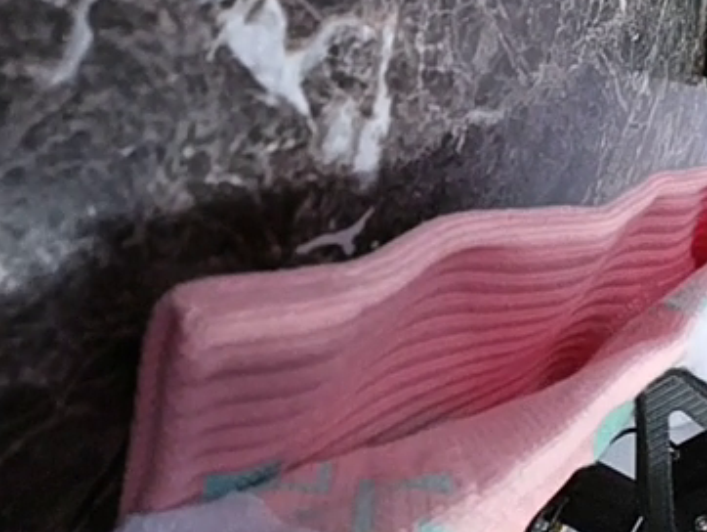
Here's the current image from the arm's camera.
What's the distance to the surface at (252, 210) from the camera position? Estimated at 9 cm.
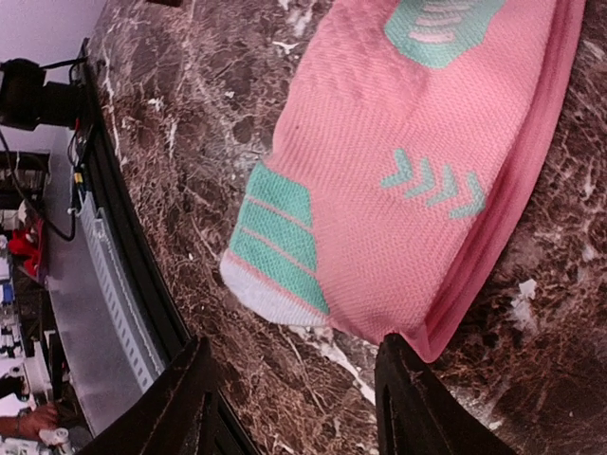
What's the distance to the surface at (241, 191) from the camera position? Estimated at 17 cm.
